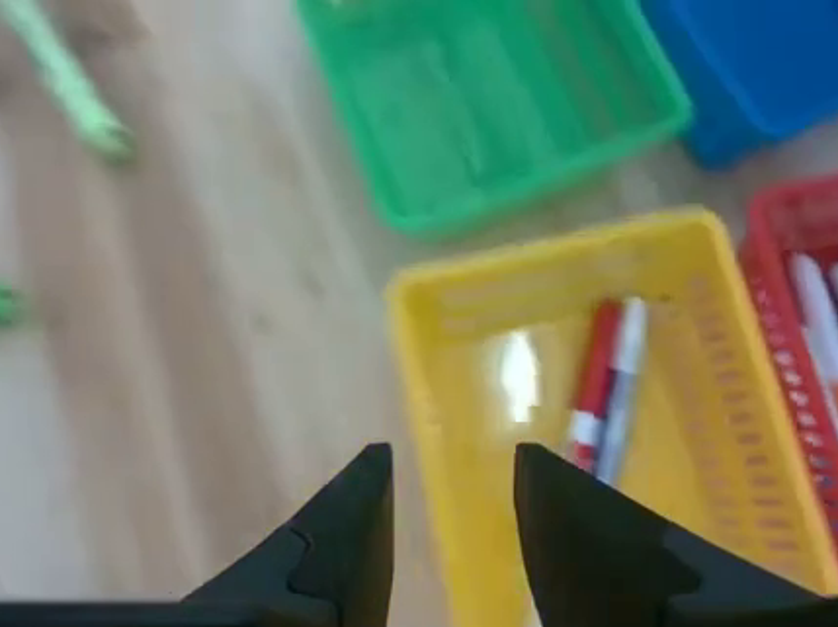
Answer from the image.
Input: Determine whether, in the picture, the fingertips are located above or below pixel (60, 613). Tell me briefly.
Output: The fingertips appear above pixel (60, 613) in the picture.
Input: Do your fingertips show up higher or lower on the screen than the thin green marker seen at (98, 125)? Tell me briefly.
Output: The fingertips are lower in the 2D image.
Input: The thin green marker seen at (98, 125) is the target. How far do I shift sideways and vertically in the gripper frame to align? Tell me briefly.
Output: Shift 14.0 cm to the left and 5.3 cm up.
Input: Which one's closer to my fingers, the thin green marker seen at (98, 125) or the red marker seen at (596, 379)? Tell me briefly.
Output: the red marker
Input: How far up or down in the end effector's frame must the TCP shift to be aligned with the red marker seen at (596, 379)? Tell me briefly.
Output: Move 3.8 cm down.
